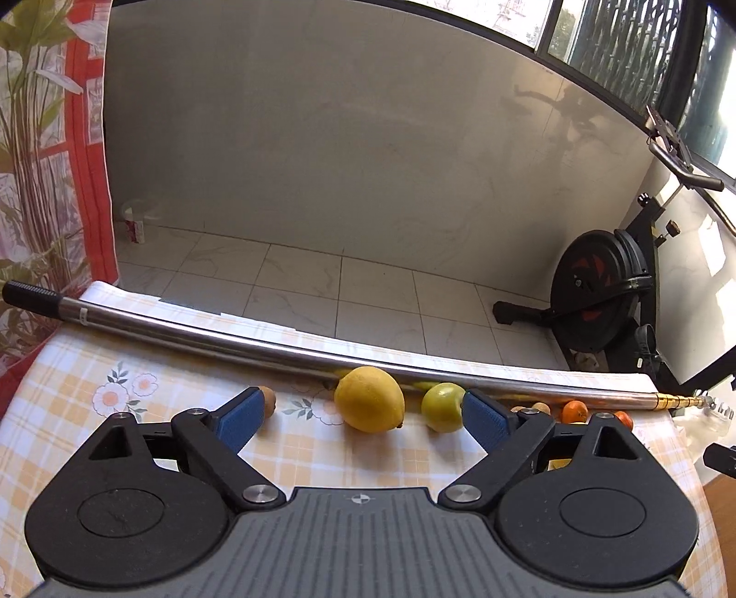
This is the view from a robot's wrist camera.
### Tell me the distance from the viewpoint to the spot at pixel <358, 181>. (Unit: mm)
Its depth is about 1185 mm.

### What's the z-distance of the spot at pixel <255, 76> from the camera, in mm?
Its depth is about 920 mm.

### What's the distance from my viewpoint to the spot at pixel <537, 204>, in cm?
Maybe 120.5 cm.

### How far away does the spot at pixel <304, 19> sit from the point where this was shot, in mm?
Roughly 794 mm from the viewpoint.

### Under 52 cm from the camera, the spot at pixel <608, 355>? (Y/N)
N

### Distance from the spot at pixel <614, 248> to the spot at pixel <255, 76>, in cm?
About 137.4 cm apart.

